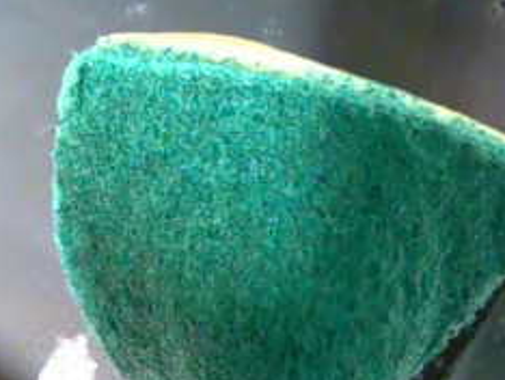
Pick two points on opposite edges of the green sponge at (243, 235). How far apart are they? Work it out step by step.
Physical span ~ 4.5 cm
Edge pixels: (110, 357), (402, 91)
Span in the image = sqrt((402 - 110)**2 + (357 - 91)**2) = 395 px
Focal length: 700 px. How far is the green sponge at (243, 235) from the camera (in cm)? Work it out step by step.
Depth = focal length * physical span / span in the image = 700 * 4.5 / 395 = 8.0 cm
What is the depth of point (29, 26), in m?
0.217
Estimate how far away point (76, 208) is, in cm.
8.0
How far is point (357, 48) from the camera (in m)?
0.218
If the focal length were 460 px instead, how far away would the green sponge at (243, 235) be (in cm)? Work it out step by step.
Depth = focal length * physical span / span in the image = 460 * 4.5 / 395 = 5.2 cm
